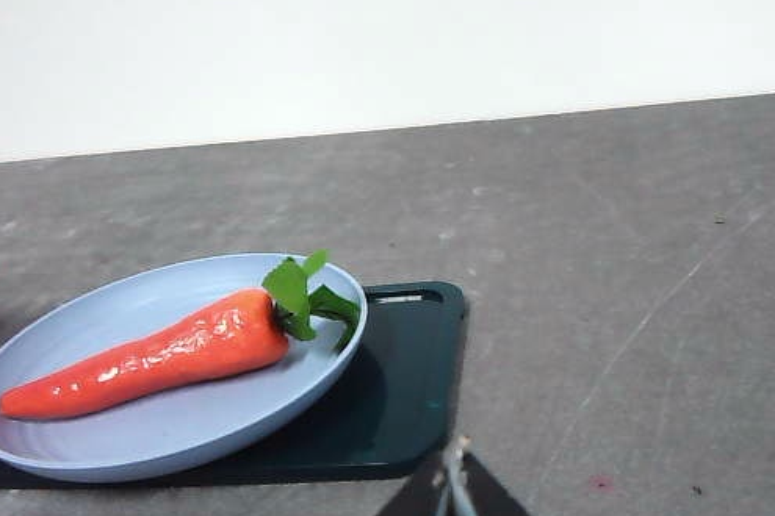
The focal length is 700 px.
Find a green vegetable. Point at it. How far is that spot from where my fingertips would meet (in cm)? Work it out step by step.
Where the fingertips would meet: at (456, 503), depth ≈ 12.3 cm
Green vegetable: at (287, 282), depth ≈ 33.7 cm
Forward = object depth - fingertip depth = 33.7 - 12.3 = 21.4 cm
Right of the fingertips ≈ -7.9 cm
Down from the fingertips ≈ -5.5 cm
Total distance = √(forward² + right² + down²) = √(21.4² + (-7.9)² + (-5.5)²) = 23.5 cm
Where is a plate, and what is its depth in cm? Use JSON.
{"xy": [179, 429], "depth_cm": 33.7}
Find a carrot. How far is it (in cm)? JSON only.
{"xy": [230, 336], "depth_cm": 34.6}
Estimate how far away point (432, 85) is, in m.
0.706
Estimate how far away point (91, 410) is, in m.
0.347
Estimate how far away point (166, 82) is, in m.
0.730
